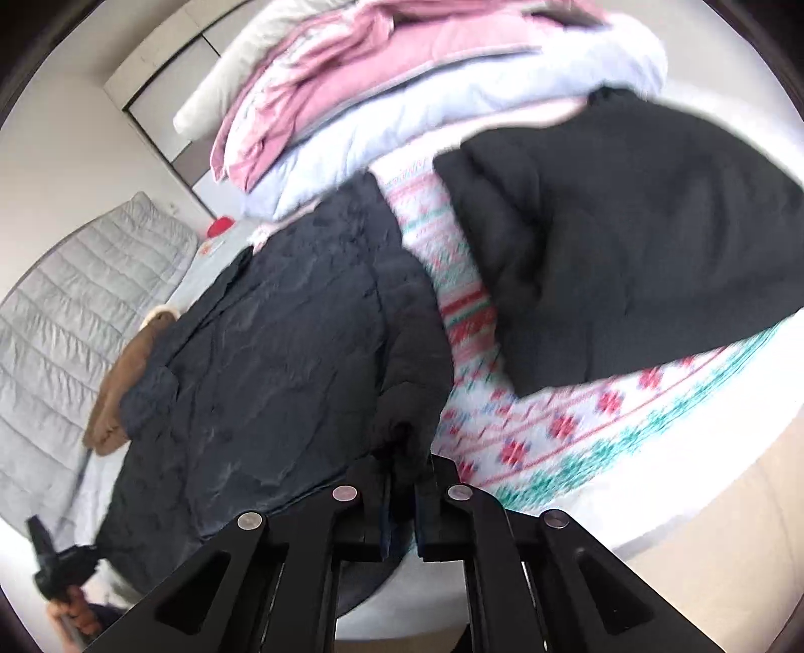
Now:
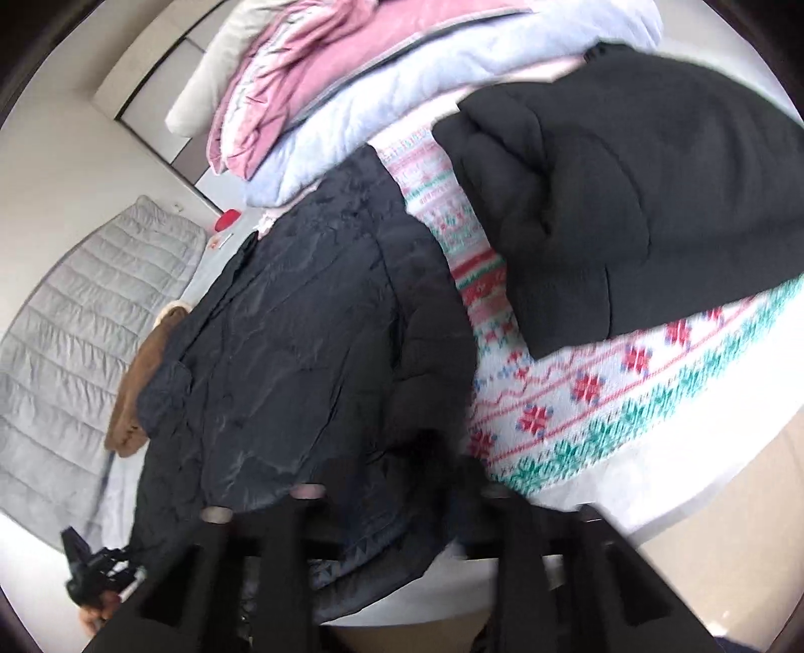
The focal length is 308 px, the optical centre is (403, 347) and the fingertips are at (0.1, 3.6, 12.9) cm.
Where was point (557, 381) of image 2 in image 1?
[535, 418]
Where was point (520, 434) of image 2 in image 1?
[499, 465]
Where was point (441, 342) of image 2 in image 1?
[421, 362]
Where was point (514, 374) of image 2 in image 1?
[496, 411]
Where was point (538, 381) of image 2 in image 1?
[519, 418]
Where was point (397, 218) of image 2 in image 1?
[393, 249]
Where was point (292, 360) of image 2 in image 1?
[285, 378]
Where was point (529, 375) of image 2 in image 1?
[510, 413]
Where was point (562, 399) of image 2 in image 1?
[539, 435]
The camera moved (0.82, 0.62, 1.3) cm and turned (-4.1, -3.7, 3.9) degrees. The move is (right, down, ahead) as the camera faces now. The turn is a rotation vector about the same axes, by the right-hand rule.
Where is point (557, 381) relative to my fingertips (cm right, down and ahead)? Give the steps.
Same point in image 1: (535, 418)
Lens distortion: small
Corrected for the turn = (535, 418) rotated by (4.1, 3.7, -3.9) degrees = (561, 387)
Parallax in y = 387 - 381 = 6 px, too small to triangulate
Depth ≈ 14.2 cm
Right of the camera ≈ 7.8 cm
Down from the camera ≈ 1.7 cm
From the fingertips = (right, down, depth) - fingertips = (7.8, 1.7, 14.2) - (0.1, 3.6, 12.9) = (7.7, -1.9, 1.3) cm
Would closing now pinch that exact spot? no
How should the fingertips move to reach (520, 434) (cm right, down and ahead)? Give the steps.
Same point in image 1: (499, 465)
Lens distortion: small
Corrected for the turn = (499, 465) rotated by (4.1, 3.7, -3.9) degrees = (526, 435)
Parallax in x = 526 - 520 = 6 px, too small to triangulate
Depth ≈ 14.1 cm
Right of the camera ≈ 5.8 cm
Down from the camera ≈ 4.3 cm
From the fingertips = (right, down, depth) - fingertips = (5.8, 4.3, 14.1) - (0.1, 3.6, 12.9) = (5.7, 0.7, 1.2) cm
Would closing now pinch that exact spot? no
